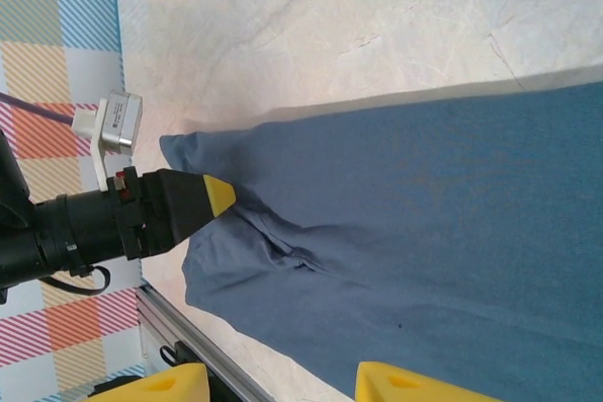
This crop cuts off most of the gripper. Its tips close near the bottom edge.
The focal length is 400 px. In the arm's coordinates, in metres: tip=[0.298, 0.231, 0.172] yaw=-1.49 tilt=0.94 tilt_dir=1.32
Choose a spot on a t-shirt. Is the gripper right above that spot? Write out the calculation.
T-shirt: at (442, 191)
Where the gripper would land: (548, 264)
Gap right in the picture ≈ -0.057 m
Gap up in the picture ≈ 0.031 m
Picture right, in the arm's axes = (cos(yaw), sin(yaw)) = (cos(-1.49), sin(-1.49)) = (0.081, -0.997)
Picture up, in the arm's axes = (-sin(yaw), cos(yaw)) = (0.997, 0.081)
Move = gap right × picture right + gap up × picture up = -0.057 × (0.081, -0.997) + 0.031 × (0.997, 0.081) = (0.026, 0.059) m
Goal = tip + move = (0.298, 0.231) + (0.026, 0.059) = (0.324, 0.290) m
Length of the move = √(0.026² + 0.059²) = 0.064 m
Lined up (within 0.02 m)? 0.064 ≥ 0.02, so no
